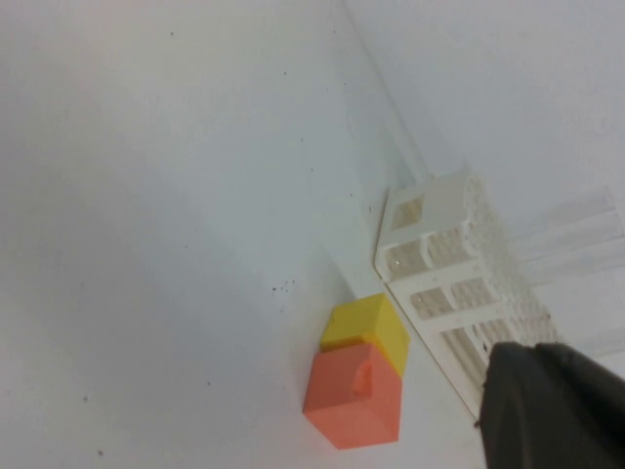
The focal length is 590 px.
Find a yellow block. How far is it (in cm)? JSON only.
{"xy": [365, 332], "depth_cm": 30.7}
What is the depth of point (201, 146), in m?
0.298
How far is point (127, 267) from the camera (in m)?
0.226
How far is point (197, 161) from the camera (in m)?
0.290
